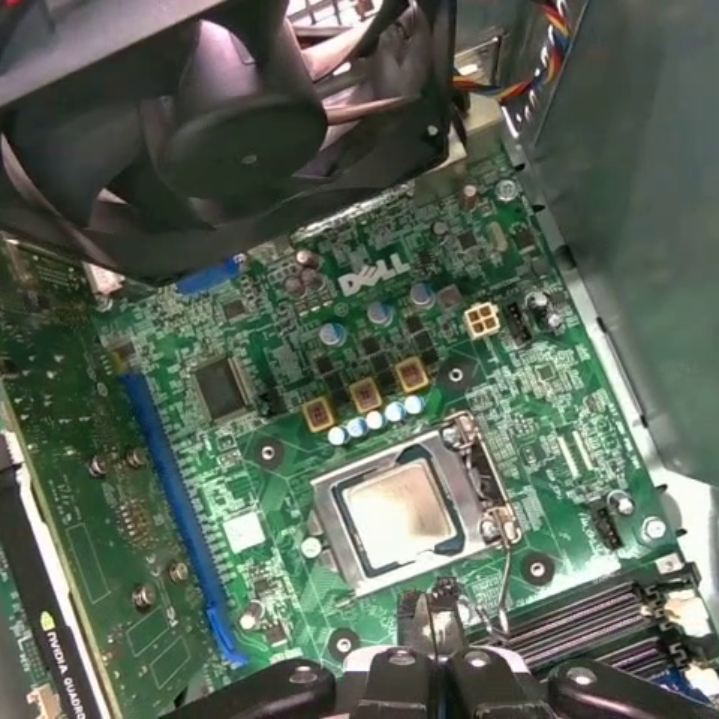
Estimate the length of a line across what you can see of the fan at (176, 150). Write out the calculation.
True span: about 9.6 cm
Endpoints: (0, 225), (453, 34)
Apparent span = sqrt((453 - 0)^2 + (225 - 34)^2) = 492 px
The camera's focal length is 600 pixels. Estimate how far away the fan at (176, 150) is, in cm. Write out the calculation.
Depth = focal length * true span / apparent span = 600 * 9.6 / 492 = 11.7 cm
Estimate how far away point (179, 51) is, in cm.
10.2
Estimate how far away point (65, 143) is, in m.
0.115
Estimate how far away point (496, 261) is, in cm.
21.9
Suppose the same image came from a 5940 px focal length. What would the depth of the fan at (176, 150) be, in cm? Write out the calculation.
Depth = focal length * true span / apparent span = 5940 * 9.6 / 492 = 115.9 cm
